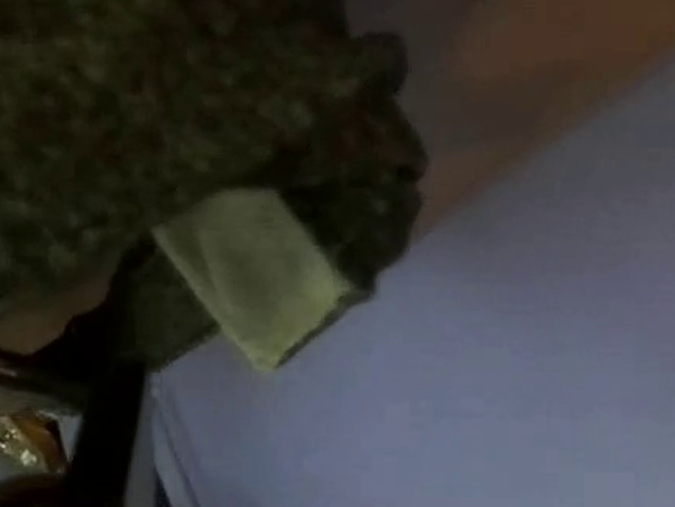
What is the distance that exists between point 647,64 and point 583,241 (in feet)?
0.254

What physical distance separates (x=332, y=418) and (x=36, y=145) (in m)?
0.504

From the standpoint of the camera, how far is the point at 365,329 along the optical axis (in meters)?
0.543

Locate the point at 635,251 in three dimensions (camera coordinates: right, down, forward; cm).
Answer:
(9.8, 0.0, 38.9)

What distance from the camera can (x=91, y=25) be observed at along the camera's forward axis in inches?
3.95

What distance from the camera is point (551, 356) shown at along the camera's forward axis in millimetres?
443

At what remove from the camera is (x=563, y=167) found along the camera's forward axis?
401mm

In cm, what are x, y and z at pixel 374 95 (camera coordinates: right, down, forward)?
(0.4, -1.7, 12.3)

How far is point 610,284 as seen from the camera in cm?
40.4

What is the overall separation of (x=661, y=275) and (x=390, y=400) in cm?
19.0

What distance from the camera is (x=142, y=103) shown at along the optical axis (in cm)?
10.3

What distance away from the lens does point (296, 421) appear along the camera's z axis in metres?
0.624

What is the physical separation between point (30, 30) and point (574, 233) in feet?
1.083

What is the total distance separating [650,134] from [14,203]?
0.981ft

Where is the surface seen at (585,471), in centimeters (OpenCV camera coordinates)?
(9.5, 8.4, 45.0)

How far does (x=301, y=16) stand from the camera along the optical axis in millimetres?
115

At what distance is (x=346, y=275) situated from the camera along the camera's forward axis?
0.135m

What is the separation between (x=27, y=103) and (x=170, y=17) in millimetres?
16
